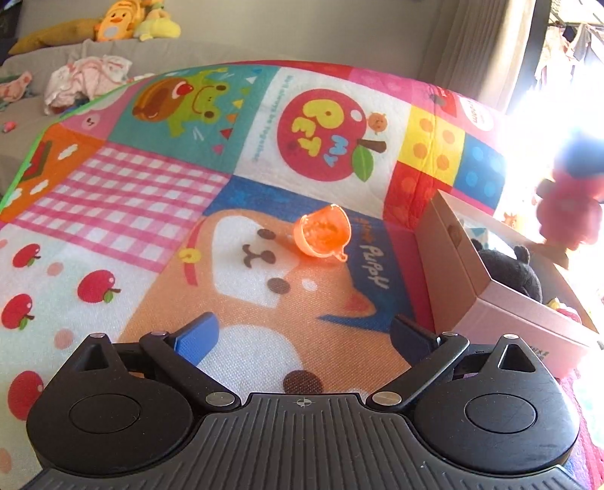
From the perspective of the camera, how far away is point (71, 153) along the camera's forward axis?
0.865ft

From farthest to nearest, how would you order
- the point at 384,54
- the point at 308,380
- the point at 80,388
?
the point at 384,54 > the point at 308,380 > the point at 80,388

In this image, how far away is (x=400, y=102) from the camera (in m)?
0.350

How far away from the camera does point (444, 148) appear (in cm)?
35.5

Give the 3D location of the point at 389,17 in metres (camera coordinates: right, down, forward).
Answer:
(0.357, -0.958, 0.831)

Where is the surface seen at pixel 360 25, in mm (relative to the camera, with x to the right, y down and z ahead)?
(238, -918, 868)

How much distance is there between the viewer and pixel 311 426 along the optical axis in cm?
5.3

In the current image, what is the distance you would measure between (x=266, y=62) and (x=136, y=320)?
396 millimetres

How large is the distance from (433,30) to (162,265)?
1.299 meters

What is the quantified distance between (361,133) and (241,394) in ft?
1.093

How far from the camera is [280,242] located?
0.801ft

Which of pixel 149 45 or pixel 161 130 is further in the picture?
pixel 149 45

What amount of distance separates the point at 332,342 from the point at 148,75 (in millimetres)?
994

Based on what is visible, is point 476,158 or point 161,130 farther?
point 476,158

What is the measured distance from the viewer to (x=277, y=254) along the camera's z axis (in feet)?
0.751

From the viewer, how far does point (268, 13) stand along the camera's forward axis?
2.803 ft

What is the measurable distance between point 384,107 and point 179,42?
0.932m

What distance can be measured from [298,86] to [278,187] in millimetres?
147

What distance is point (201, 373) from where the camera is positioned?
0.238ft

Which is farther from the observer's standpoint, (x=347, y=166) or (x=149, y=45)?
(x=149, y=45)

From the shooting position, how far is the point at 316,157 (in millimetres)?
346

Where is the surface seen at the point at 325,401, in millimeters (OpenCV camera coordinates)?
(6, 37, 62)

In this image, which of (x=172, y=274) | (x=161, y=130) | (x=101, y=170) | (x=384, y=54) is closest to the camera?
(x=172, y=274)
